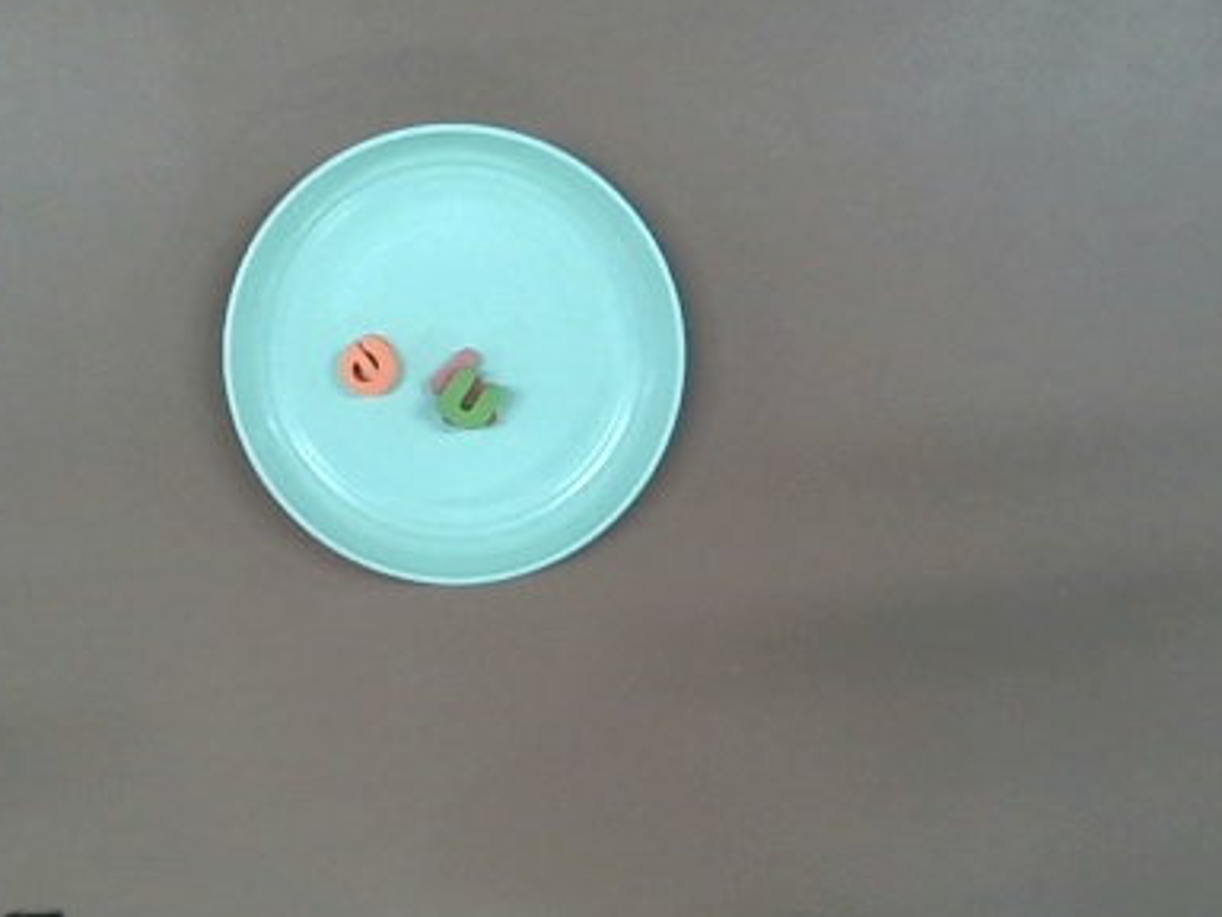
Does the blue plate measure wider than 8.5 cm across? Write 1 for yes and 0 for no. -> 1
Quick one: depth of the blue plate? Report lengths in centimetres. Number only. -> 53.6
